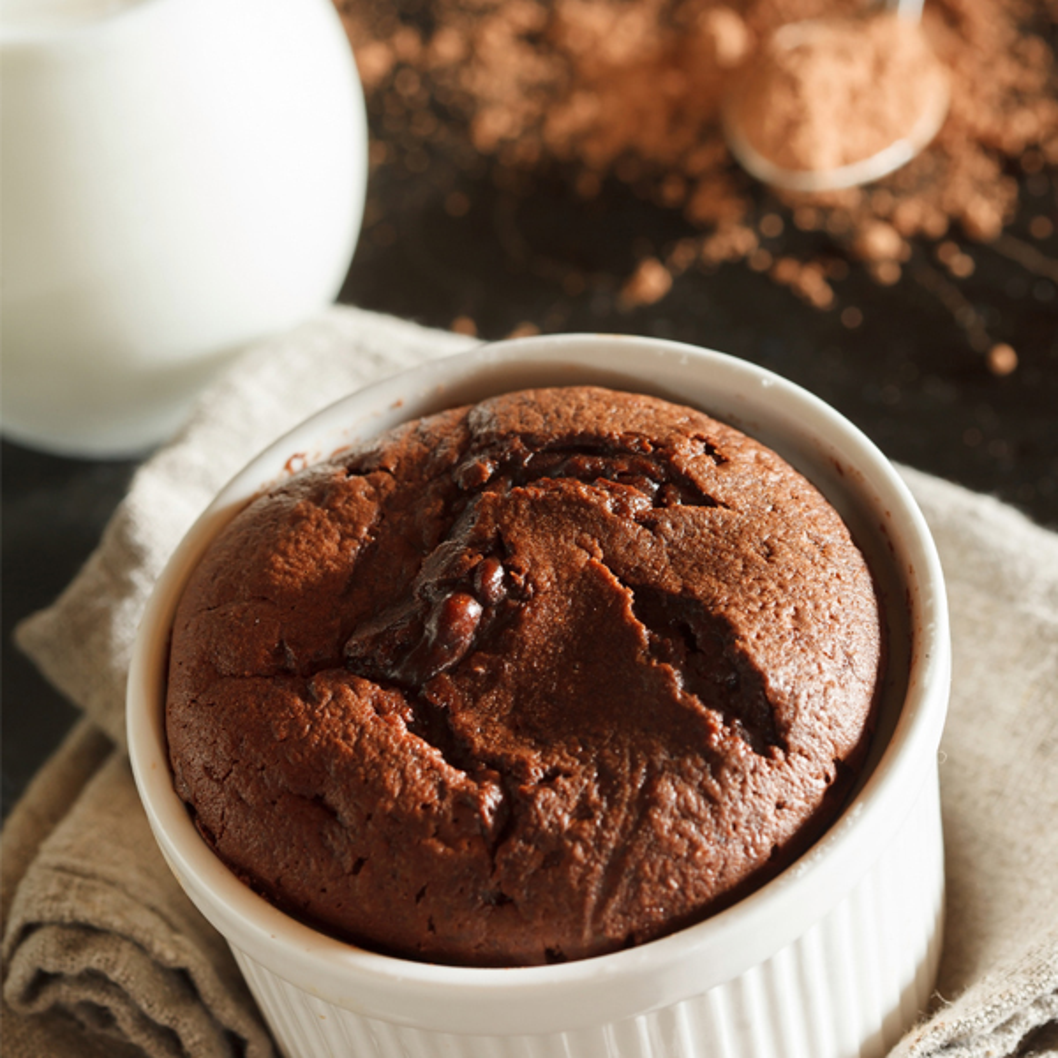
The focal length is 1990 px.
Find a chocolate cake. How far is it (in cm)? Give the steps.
Pixel: (526, 679)
Opposite edges: (171, 743), (875, 616)
Size in pixels = √((875 − 171)² + (743 − 616)²) = 715 px
True size ≈ 7.7 cm
Depth = focal length × true size ÷ size in pixels = 1990 × 7.7 ÷ 715 = 21.4 cm
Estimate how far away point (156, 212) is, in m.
0.295
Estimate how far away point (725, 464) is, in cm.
23.0
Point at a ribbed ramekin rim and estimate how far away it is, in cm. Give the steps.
Pixel: (602, 970)
Opposite edges: (171, 864), (940, 618)
Size in pixels = √((940 − 171)² + (864 − 618)²) = 807 px
True size ≈ 8.4 cm
Depth = focal length × true size ÷ size in pixels = 1990 × 8.4 ÷ 807 = 20.7 cm
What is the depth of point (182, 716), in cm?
22.2
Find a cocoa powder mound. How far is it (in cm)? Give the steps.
Pixel: (838, 92)
Opposite edges: (732, 117), (942, 67)
Size in pixels = √((942 − 732)² + (117 − 67)²) = 216 px
True size ≈ 4.2 cm
Depth = focal length × true size ÷ size in pixels = 1990 × 4.2 ÷ 216 = 38.7 cm
